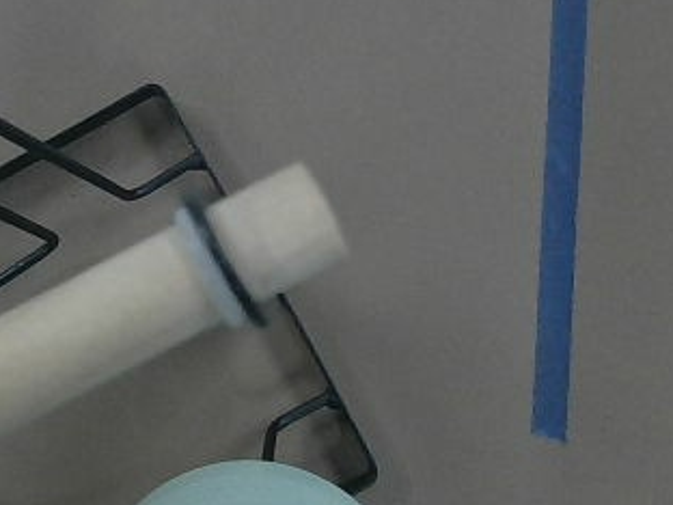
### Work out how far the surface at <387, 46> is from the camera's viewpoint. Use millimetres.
307 mm

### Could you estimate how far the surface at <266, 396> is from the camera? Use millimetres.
300 mm

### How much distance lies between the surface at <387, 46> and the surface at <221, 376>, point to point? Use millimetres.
111 mm

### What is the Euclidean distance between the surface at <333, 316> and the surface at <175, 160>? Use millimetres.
67 mm

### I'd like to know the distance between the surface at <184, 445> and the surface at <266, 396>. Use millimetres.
29 mm

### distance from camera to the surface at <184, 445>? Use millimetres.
297 mm

